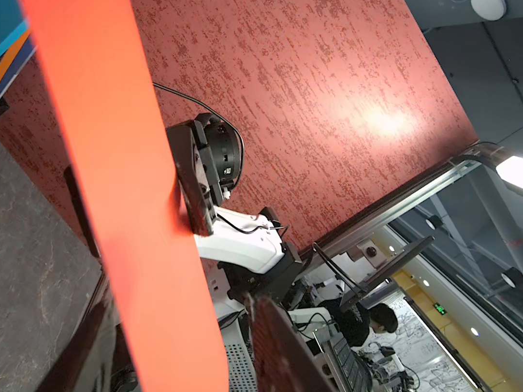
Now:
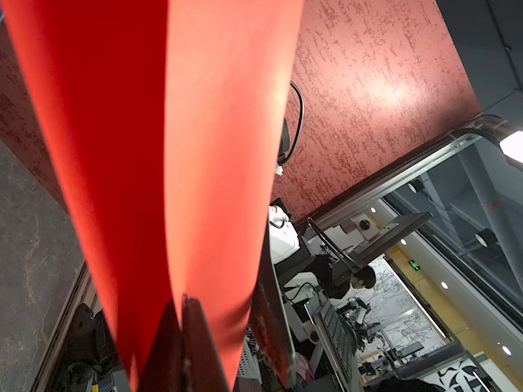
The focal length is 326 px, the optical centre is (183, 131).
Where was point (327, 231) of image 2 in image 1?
[335, 258]
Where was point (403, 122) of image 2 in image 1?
[402, 149]
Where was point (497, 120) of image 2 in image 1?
[493, 146]
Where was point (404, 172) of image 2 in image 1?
[407, 198]
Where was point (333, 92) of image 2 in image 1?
[332, 121]
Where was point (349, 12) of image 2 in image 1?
[343, 48]
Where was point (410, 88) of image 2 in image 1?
[407, 117]
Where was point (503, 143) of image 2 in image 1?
[499, 168]
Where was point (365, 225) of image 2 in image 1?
[372, 252]
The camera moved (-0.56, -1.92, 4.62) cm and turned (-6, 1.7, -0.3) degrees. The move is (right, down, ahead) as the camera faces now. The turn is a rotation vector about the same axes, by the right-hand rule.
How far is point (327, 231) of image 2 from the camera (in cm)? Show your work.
In image 1: (335, 258)
Lens distortion: small, but non-square pixels can throw off triangulation
Estimated depth ~ 83.9 cm
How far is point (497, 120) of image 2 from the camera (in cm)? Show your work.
In image 1: (493, 146)
Lens distortion: small
Without the rotation = (493, 146) rotated by (6, -1.7, 0.3) degrees = (475, 113)
Disparity in x = 475 - 497 = -22 px
Pixels from centre = 475 - 183 = 292 px
Depth = (focal length * move right - pixels from centre * move ahead) / disparity = (326 * (-0.56) - 292 * 4.62) / (-22) = (-182.56 - 1349.04) / (-22) = -1531.6 / (-22) = 69.6 cm
